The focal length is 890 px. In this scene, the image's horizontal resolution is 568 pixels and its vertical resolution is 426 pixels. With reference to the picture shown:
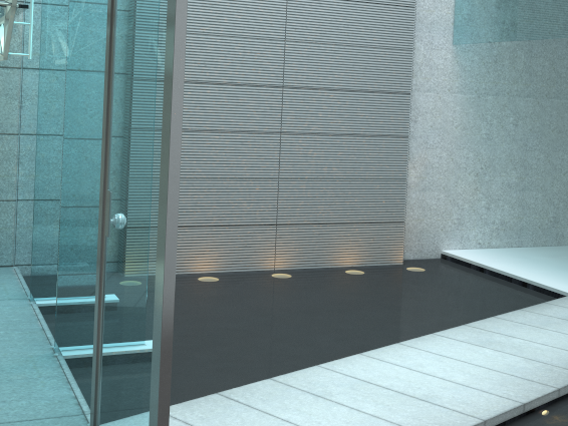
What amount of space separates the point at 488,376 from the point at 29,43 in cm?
281

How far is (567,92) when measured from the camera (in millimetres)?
7037

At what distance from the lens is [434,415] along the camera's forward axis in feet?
10.7

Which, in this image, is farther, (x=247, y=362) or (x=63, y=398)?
(x=247, y=362)

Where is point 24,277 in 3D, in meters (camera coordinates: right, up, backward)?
(-1.41, -0.34, -5.03)

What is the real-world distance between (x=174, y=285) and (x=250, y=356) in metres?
2.03

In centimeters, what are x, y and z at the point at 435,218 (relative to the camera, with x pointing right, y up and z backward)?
(115, -4, -673)

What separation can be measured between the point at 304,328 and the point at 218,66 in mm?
1964

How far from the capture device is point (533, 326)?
4.58 m

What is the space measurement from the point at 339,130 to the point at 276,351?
7.55ft

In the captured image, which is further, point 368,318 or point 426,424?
point 368,318

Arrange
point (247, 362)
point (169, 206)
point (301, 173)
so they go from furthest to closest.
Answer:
point (301, 173) > point (247, 362) > point (169, 206)

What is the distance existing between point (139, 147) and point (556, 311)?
3215mm

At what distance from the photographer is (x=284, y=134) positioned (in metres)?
5.99

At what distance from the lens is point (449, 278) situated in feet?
19.8

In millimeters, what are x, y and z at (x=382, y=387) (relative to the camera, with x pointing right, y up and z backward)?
(391, -681, -3560)

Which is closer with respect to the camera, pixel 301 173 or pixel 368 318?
pixel 368 318

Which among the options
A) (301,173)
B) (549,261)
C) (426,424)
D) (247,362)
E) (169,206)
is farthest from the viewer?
(549,261)

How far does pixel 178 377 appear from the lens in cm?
381

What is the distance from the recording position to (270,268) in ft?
20.0

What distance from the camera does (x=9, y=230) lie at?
18.4 feet

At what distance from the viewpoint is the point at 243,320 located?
4.77 metres

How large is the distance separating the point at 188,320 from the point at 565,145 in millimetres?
3810
